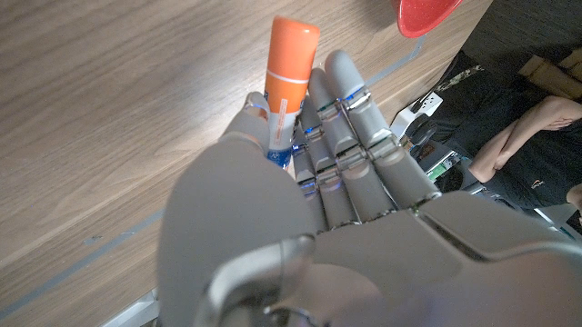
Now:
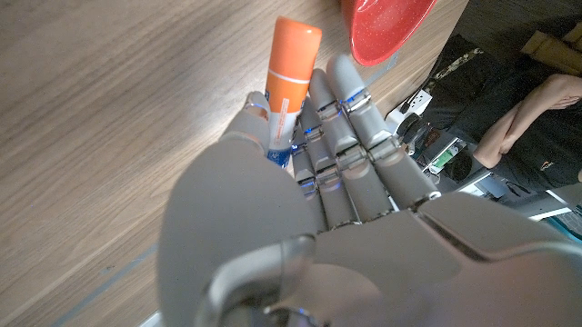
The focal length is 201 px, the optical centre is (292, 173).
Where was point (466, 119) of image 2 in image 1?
[464, 133]
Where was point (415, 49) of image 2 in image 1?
[437, 43]
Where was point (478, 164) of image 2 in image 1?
[472, 179]
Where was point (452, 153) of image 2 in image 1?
[446, 167]
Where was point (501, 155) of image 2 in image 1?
[495, 171]
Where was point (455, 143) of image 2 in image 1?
[449, 156]
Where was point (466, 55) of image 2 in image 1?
[467, 71]
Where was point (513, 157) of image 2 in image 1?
[506, 173]
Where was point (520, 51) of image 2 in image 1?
[518, 72]
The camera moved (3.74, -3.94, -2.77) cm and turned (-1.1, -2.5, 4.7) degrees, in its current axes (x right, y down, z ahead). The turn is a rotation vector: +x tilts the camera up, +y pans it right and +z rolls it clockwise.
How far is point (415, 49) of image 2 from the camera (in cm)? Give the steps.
Same point in image 1: (437, 43)
Lens distortion: small, but non-square pixels can throw off triangulation
Depth by eye ≈ 42.9 cm
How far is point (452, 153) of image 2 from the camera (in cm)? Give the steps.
Same point in image 1: (446, 167)
Lens distortion: small
Corrected for the turn = (446, 167) rotated by (1.1, 2.5, -4.7) degrees = (459, 149)
Disparity in x = 459 − 452 = 7 px, too small to triangulate
Depth by eye ≈ 160.1 cm
